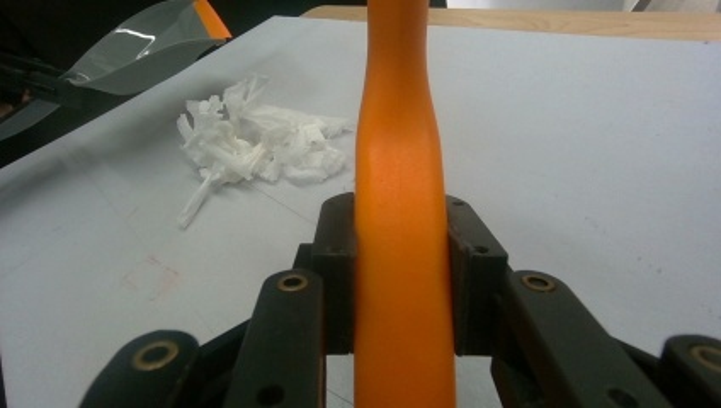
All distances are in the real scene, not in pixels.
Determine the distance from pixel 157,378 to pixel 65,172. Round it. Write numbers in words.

Forty-eight centimetres

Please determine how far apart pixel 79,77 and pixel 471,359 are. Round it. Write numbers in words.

Forty-four centimetres

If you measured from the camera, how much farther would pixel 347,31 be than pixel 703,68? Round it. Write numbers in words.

Twenty-four centimetres

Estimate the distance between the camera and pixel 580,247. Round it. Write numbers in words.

Twenty centimetres

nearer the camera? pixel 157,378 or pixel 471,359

Pixel 157,378

